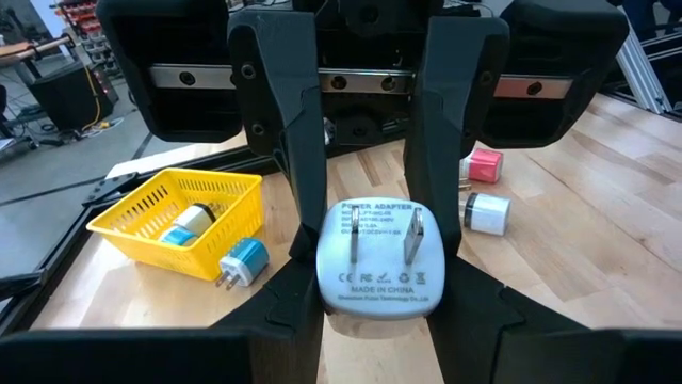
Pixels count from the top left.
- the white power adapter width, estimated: 2.9 cm.
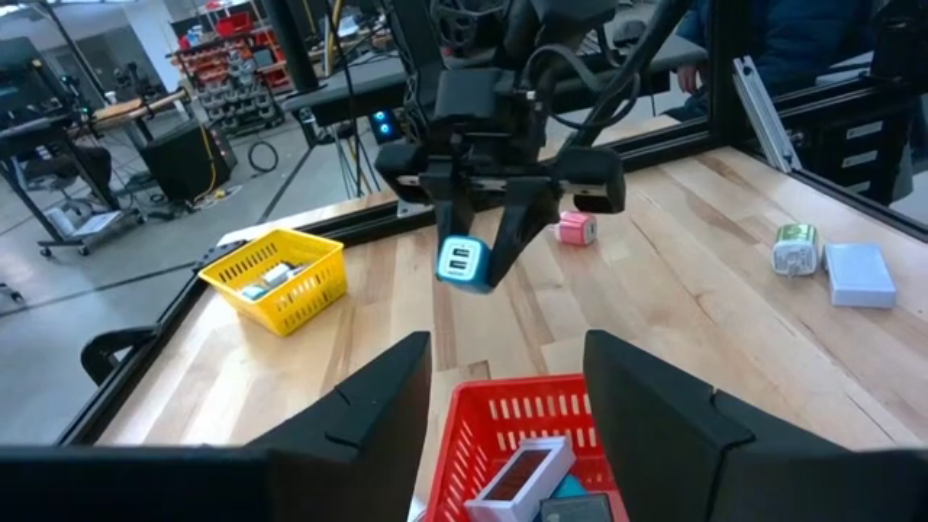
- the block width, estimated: 3.4 cm.
